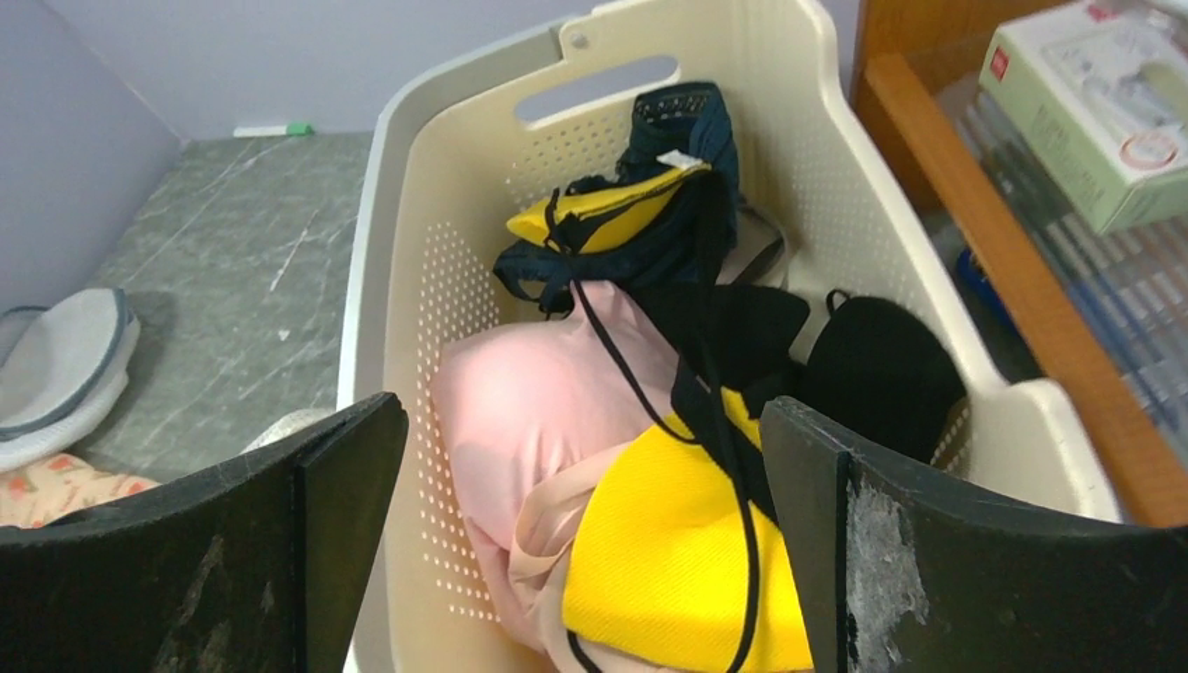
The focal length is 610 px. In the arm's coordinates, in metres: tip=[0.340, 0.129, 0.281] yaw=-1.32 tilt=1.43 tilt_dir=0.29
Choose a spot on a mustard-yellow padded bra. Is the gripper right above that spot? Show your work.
Mustard-yellow padded bra: at (687, 575)
Where the gripper would land: (684, 559)
Gap right in the picture: about 0.000 m
Gap up in the picture: about -0.007 m
Picture right, in the arm's axes = (cos(yaw), sin(yaw)) = (cos(-1.32), sin(-1.32)) = (0.248, -0.969)
Picture up, in the arm's axes = (-sin(yaw), cos(yaw)) = (0.969, 0.248)
Move = gap right * picture right + gap up * picture up = 0.000 * (0.248, -0.969) + (-0.007) * (0.969, 0.248) = (-0.007, -0.002) m
Goal = tip + move = (0.340, 0.129) + (-0.007, -0.002) = (0.333, 0.127) m
Length of the move = sqrt((-0.007)^2 + (-0.002)^2) = 0.007 m
Lined up (within 0.02 m)? 0.007 < 0.02, so yes
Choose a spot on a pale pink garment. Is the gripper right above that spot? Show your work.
Pale pink garment: at (520, 407)
Where the gripper would land: (684, 559)
Gap right in the picture: about -0.075 m
Gap up in the picture: about 0.071 m
Picture right, in the arm's axes = (cos(yaw), sin(yaw)) = (cos(-1.32), sin(-1.32)) = (0.248, -0.969)
Picture up, in the arm's axes = (-sin(yaw), cos(yaw)) = (0.969, 0.248)
Move = gap right * picture right + gap up * picture up = -0.075 * (0.248, -0.969) + 0.071 * (0.969, 0.248) = (0.050, 0.090) m
Goal = tip + move = (0.340, 0.129) + (0.050, 0.090) = (0.390, 0.219) m
Length of the move = sqrt(0.050^2 + 0.090^2) = 0.103 m
Lined up (within 0.02 m)? 0.103 >= 0.02, so no
